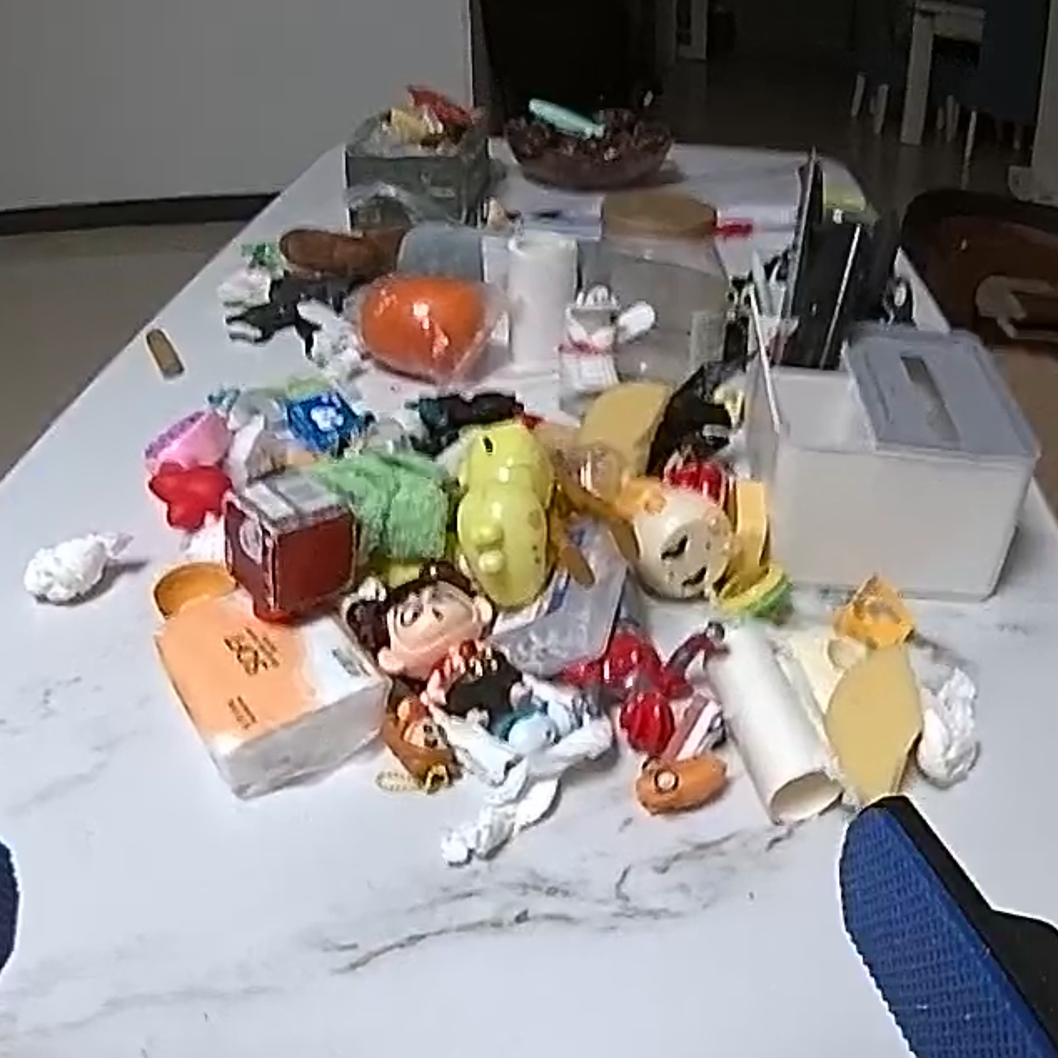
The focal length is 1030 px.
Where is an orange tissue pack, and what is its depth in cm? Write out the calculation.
Location: (261, 695)
Opposite edges: (191, 720), (352, 639)
Size in the image = sqrt((352 - 191)**2 + (720 - 639)**2) = 180 px
Physical size ~ 9.3 cm
Depth = focal length * physical size / size in the image = 1030 * 9.3 / 180 = 53.2 cm
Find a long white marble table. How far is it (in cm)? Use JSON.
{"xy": [419, 1052], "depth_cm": 37.9}
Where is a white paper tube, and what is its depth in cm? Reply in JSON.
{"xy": [771, 726], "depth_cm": 46.3}
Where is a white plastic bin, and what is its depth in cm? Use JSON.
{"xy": [901, 469], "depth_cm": 53.7}
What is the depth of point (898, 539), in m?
0.565
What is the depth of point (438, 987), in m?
0.404
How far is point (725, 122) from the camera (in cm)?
450.3
